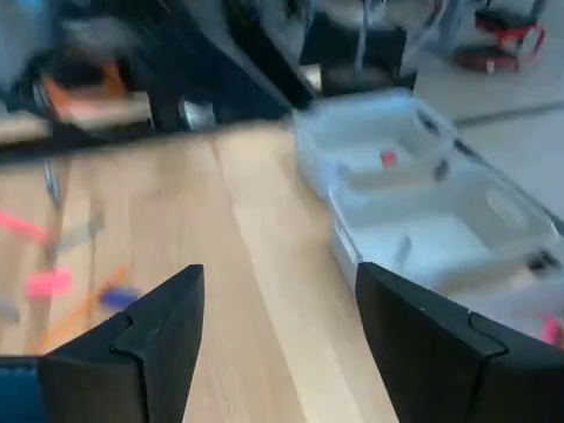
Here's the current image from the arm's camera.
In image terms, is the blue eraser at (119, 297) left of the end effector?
Yes
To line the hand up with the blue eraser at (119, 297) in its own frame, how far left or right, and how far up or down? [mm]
Left 151 millimeters, down 185 millimeters
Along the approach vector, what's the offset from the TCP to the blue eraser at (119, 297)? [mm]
273 millimeters
